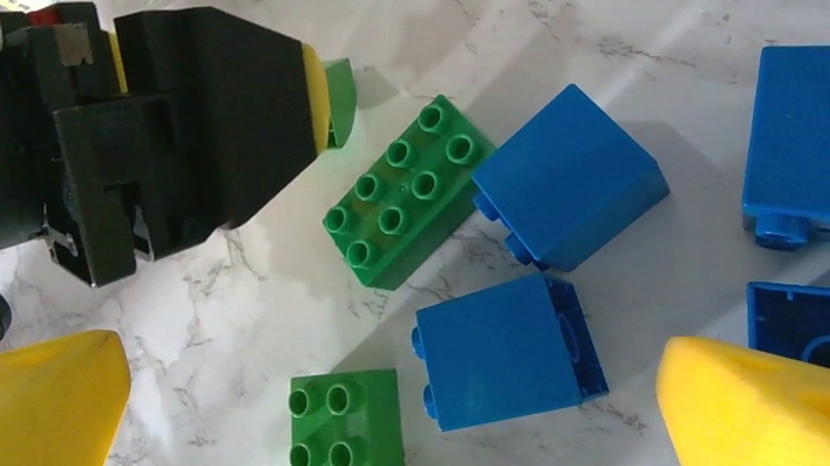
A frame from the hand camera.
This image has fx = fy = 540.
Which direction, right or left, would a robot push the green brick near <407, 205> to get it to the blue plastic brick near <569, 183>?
right
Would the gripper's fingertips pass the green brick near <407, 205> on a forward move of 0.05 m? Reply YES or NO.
NO
